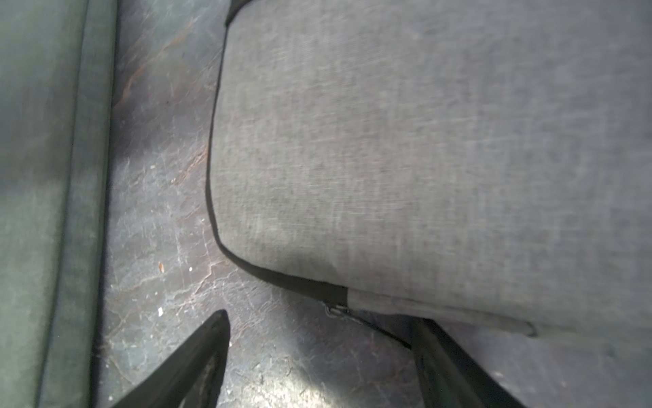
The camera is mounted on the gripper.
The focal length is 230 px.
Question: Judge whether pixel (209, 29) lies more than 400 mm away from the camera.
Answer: no

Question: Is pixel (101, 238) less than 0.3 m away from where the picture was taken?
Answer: yes

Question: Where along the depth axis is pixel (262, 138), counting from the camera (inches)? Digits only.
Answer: 4.1

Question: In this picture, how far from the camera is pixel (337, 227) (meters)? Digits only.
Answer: 0.087

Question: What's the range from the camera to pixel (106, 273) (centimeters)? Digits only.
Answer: 16.4

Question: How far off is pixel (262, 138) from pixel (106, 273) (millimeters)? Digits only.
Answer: 160

